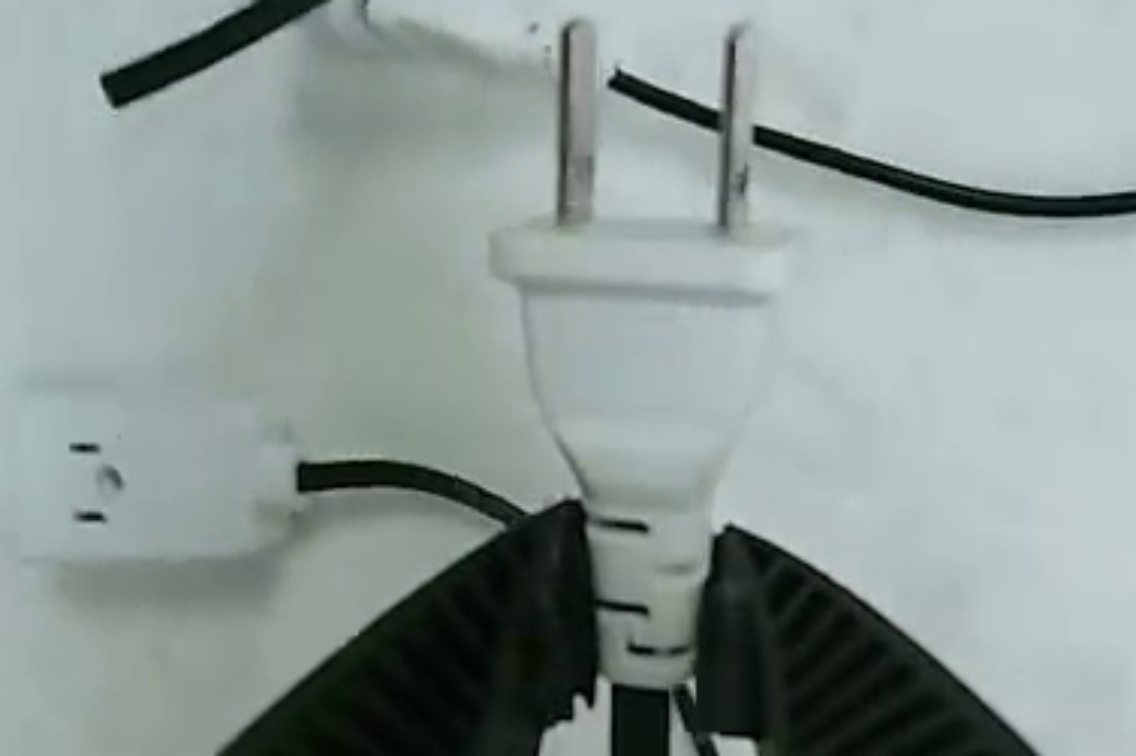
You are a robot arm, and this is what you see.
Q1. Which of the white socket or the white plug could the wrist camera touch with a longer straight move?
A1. the white socket

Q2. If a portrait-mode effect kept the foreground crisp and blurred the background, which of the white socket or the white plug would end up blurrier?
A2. the white socket

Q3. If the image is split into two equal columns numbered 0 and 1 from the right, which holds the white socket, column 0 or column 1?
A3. column 1

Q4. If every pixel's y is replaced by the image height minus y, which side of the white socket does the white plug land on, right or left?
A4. right

